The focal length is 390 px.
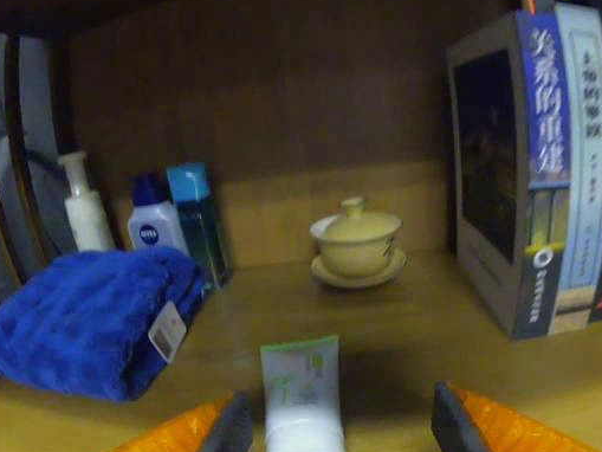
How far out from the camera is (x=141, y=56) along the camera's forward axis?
522mm

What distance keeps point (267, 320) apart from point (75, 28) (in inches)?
24.22

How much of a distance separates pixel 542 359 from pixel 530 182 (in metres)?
0.196

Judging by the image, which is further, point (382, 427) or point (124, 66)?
point (124, 66)

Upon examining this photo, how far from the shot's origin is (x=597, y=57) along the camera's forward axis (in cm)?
23.1

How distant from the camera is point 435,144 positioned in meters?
0.541

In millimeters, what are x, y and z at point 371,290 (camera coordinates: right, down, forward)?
(90, 95, 485)

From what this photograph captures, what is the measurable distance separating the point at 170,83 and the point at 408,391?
562 millimetres

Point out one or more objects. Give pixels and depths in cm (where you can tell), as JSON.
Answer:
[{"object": "blue bottle", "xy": [195, 215], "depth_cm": 52.0}, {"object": "white pump bottle", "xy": [84, 204], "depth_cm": 54.7}, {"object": "saucer", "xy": [358, 283], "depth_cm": 47.9}, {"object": "folded blue towel", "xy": [92, 322]}]

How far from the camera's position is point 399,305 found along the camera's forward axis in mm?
441

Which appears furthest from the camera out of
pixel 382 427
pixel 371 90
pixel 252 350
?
pixel 371 90

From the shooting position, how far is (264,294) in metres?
0.508

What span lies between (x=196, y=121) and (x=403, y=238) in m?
0.384

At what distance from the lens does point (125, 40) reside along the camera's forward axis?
1.682 ft

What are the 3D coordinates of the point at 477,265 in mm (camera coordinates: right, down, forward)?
(209, 53, 426)

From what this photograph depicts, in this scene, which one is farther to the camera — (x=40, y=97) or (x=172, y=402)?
(x=40, y=97)

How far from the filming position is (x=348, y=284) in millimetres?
481

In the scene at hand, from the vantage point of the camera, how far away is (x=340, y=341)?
15.25 inches
